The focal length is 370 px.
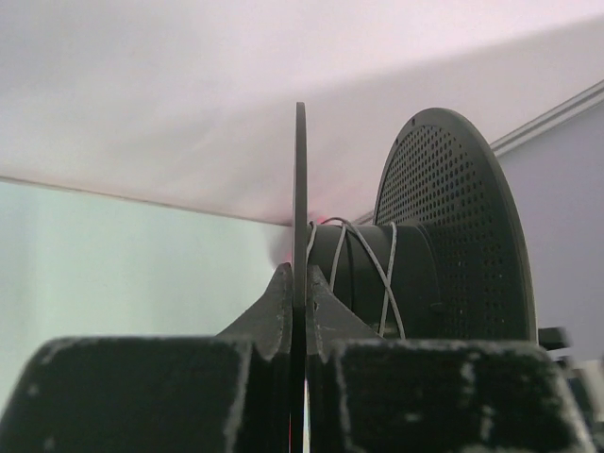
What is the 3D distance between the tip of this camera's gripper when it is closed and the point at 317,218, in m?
0.77

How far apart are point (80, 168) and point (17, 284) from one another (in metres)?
0.17

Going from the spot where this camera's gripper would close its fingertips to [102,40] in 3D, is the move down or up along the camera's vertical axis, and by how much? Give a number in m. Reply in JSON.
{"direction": "up", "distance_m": 0.200}

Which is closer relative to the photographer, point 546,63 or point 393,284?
point 393,284

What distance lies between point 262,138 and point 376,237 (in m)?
0.42

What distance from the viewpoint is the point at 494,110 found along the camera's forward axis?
0.67 metres

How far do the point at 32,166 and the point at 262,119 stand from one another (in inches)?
12.23

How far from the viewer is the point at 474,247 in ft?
0.46

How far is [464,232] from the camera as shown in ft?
0.48

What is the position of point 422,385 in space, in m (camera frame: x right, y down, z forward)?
(0.010, 0.014, 0.032)

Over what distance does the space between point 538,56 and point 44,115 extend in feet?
2.22

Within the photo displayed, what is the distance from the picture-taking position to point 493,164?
132 millimetres

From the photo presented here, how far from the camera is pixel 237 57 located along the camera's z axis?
0.41 meters

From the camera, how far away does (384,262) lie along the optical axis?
6.87 inches

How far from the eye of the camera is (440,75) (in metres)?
0.54

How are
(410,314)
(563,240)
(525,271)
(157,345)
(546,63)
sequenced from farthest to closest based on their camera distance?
(563,240) > (546,63) > (410,314) > (525,271) > (157,345)

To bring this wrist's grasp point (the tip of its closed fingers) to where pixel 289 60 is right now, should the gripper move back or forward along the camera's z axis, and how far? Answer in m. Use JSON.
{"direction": "forward", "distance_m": 0.289}

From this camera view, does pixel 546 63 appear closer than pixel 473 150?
No

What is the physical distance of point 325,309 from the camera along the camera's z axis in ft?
0.32

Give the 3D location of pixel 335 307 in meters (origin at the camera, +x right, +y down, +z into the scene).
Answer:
(0.008, 0.021, 0.100)

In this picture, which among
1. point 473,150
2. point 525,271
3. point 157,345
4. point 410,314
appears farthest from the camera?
point 410,314

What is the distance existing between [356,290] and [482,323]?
0.05 m

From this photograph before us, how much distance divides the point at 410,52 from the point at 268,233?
0.47m

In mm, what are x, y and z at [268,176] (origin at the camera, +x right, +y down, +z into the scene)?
(-66, -96, 667)

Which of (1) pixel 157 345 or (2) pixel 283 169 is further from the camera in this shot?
(2) pixel 283 169

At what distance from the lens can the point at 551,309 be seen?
0.71 metres

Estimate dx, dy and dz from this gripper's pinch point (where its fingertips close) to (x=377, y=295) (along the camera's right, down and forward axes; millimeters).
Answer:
(34, 12, 18)
